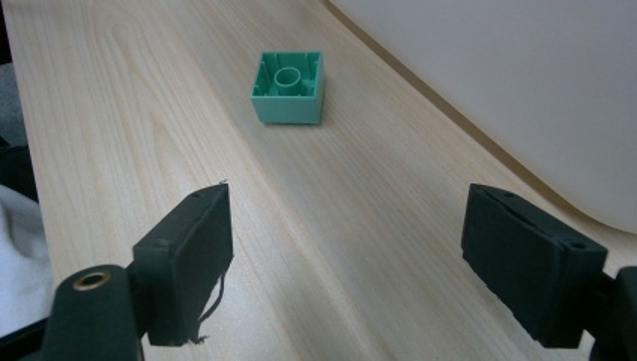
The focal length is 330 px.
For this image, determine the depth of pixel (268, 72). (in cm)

17.0

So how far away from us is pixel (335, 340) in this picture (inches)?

4.8

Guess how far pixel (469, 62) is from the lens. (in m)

0.131

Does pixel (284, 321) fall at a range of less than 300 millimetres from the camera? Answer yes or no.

Yes.

